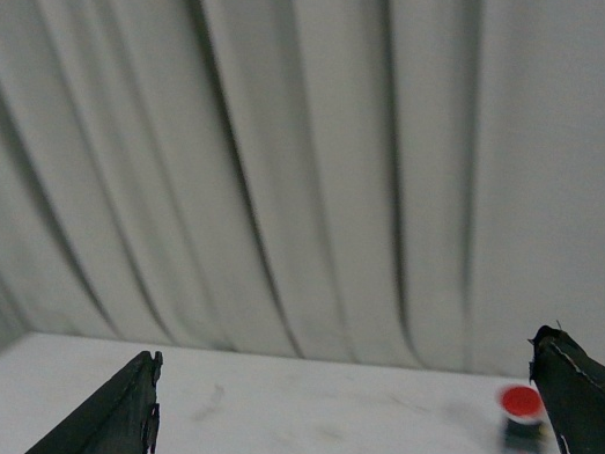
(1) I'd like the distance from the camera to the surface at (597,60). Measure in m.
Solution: approximately 0.358 m
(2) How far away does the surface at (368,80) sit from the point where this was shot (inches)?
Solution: approximately 16.6 in
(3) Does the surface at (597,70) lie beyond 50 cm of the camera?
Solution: no
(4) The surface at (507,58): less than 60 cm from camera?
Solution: yes
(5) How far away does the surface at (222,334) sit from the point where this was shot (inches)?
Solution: approximately 26.9 in
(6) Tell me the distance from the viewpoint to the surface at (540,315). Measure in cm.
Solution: approximately 47.2 cm
